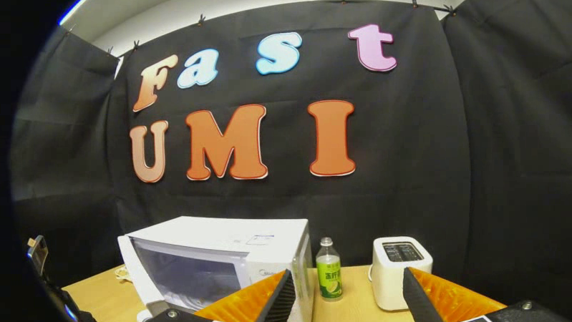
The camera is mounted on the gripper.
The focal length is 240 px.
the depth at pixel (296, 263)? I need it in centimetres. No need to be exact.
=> Pixel (296, 263) has a depth from the camera of 36 cm.
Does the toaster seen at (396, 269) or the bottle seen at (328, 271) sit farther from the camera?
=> In this photo, of the toaster seen at (396, 269) and the bottle seen at (328, 271), the more distant one is the bottle.
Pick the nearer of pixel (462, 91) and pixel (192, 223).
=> Of pixel (462, 91) and pixel (192, 223), the one in front from the camera's view is pixel (192, 223).
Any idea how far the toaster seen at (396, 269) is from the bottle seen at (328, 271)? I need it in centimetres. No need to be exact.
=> The direct distance between the toaster seen at (396, 269) and the bottle seen at (328, 271) works out to 19 cm.
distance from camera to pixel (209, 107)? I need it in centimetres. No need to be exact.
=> Pixel (209, 107) is at a depth of 95 cm.
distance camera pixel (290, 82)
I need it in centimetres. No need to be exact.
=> The estimated depth of pixel (290, 82) from the camera is 89 cm.
